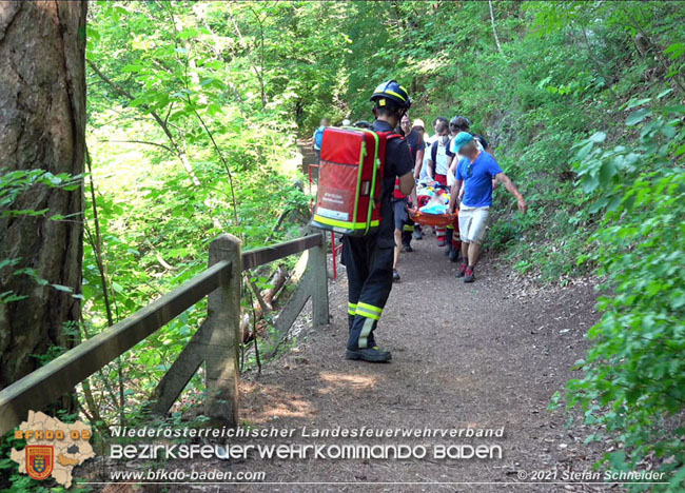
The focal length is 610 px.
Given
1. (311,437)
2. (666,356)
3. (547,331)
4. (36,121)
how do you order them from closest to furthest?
(666,356) < (36,121) < (311,437) < (547,331)

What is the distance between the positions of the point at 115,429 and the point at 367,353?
300cm

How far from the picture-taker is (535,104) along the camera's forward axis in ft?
35.9

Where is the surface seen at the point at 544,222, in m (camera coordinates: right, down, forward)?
(3.21, -0.38, 9.76)

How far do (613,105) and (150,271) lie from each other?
8043mm

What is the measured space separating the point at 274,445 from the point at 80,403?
1250mm

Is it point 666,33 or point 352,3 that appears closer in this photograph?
point 666,33

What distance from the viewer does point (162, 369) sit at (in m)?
4.56

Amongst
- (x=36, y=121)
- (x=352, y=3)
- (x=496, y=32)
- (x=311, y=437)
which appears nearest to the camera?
(x=36, y=121)

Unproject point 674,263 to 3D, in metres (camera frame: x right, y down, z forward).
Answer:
(1.38, 0.07, 2.54)

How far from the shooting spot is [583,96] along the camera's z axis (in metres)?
9.52

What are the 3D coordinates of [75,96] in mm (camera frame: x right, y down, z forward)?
(-1542, -867, 3543)

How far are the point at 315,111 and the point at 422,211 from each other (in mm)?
18272

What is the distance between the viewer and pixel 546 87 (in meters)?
9.63

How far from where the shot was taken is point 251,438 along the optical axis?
411cm

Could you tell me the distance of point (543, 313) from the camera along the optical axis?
7398 mm

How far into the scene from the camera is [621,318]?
2.46 m

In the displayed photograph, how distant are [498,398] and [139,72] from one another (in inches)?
195

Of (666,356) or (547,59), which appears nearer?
(666,356)

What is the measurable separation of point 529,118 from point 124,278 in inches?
306

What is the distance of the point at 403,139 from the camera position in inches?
224

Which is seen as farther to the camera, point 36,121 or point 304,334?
point 304,334

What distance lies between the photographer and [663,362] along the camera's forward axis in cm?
243
